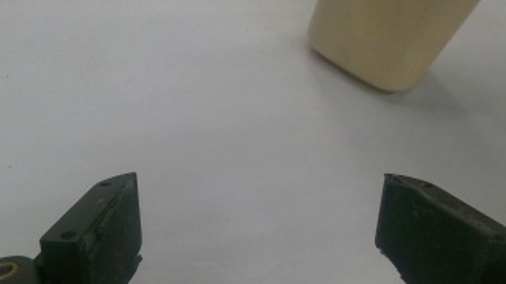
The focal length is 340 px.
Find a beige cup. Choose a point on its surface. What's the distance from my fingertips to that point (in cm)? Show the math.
Where the fingertips would meet: pixel (255, 195), depth ≈ 11.2 cm
Beige cup: pixel (381, 37), depth ≈ 20.1 cm
Ahead = object depth − fingertip depth = 20.1 − 11.2 = 8.9 cm
Right of the fingertips ≈ 8.3 cm
Down from the fingertips ≈ -9.2 cm
Distance = √(ahead² + right² + down²) = √(8.9² + 8.3² + (-9.2)²) = 15.3 cm
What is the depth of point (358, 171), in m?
0.189
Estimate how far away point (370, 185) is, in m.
0.185
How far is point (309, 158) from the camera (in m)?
0.189
